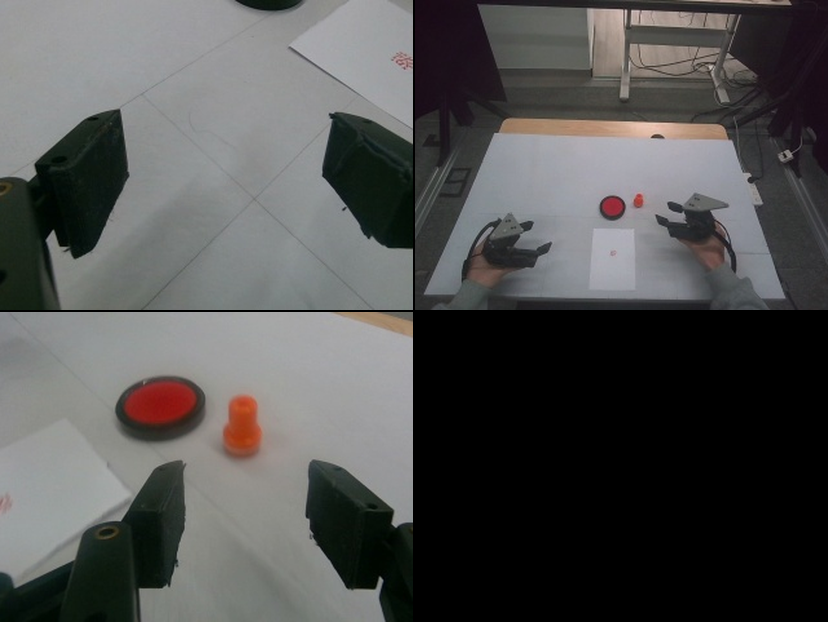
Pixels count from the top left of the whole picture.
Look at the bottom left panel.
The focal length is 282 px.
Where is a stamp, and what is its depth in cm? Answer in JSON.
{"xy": [243, 427], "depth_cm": 18.4}
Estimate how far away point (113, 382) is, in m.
0.260
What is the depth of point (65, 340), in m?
0.320
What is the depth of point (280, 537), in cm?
15.1
